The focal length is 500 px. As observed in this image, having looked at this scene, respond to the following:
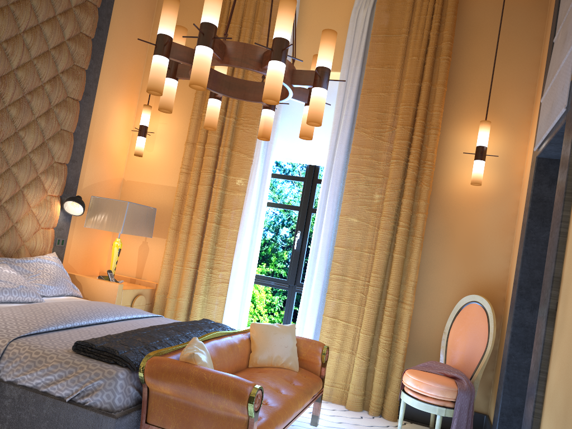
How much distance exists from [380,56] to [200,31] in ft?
8.22

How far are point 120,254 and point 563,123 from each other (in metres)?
4.24

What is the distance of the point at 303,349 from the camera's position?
3642 mm

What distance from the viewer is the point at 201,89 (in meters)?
2.48

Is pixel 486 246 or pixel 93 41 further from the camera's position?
pixel 93 41

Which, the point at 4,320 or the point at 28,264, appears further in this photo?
the point at 28,264

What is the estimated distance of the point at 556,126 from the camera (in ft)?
9.26

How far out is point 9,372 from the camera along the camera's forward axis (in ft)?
8.19

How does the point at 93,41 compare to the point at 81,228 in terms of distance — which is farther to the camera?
the point at 81,228

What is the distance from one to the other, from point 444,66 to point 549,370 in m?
2.83

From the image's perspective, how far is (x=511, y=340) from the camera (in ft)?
10.9

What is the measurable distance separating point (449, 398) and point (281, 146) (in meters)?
2.84

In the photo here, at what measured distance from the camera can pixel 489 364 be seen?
408 centimetres

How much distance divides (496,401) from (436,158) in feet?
6.73

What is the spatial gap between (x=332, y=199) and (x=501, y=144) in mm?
1512

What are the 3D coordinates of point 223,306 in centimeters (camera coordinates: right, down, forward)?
(-59, 78, 469)

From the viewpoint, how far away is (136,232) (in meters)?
4.66

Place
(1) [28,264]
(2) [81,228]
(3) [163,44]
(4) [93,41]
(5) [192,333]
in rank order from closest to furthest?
(3) [163,44] < (5) [192,333] < (1) [28,264] < (4) [93,41] < (2) [81,228]

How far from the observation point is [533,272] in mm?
3325

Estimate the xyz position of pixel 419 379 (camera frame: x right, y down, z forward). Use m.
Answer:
(0.97, 1.12, 3.61)

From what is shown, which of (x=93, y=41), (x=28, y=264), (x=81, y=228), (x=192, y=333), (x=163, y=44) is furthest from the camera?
(x=81, y=228)

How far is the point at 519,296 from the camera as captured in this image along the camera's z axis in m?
3.33

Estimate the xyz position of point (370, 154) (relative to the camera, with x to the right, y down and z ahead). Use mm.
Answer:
(753, -627, 4404)
